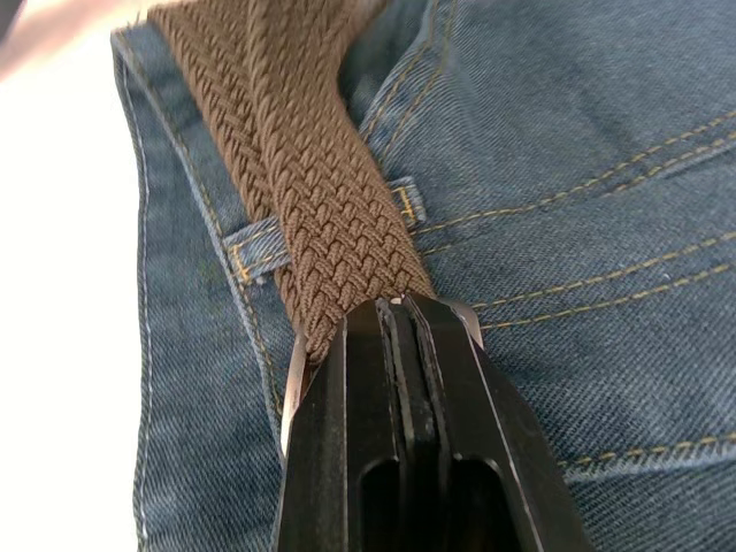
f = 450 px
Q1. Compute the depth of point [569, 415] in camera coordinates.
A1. 9.3 cm

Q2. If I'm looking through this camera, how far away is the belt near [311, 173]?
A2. 10.7 cm

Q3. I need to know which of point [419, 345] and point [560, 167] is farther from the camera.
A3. point [560, 167]

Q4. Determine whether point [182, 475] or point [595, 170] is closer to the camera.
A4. point [182, 475]

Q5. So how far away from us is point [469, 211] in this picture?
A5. 12.3 cm

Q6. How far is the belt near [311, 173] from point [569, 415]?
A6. 7.7 cm

